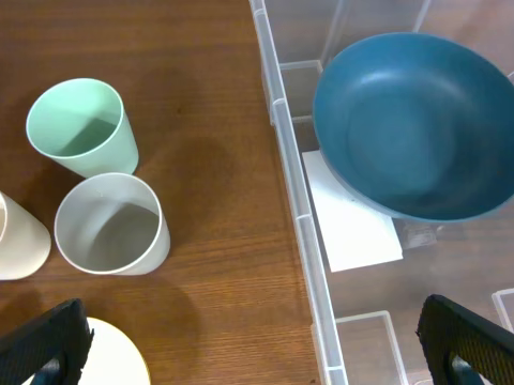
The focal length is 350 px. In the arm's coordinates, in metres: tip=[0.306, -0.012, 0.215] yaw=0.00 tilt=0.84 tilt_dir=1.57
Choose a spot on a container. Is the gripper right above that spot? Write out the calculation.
Container: pixel (510, 262)
Where the gripper would land: (253, 329)
Offset right in the image ≈ 0.245 m
Offset up in the image ≈ 0.061 m
Image right, in the arm's axes = (cos(yaw), sin(yaw)) = (cos(0.00), sin(0.00)) = (1.000, 0.000)
Image up, in the arm's axes = (-sin(yaw), cos(yaw)) = (0.000, 1.000)
Move = offset right × image right + offset up × image up = 0.245 × (1.000, 0.000) + 0.061 × (0.000, 1.000) = (0.245, 0.061) m
New position = tip + move = (0.306, -0.012) + (0.245, 0.061) = (0.551, 0.049) m
Length of the move = √(0.245² + 0.061²) = 0.252 m
Lined up (within 0.02 m)? 0.252 ≥ 0.02, so no
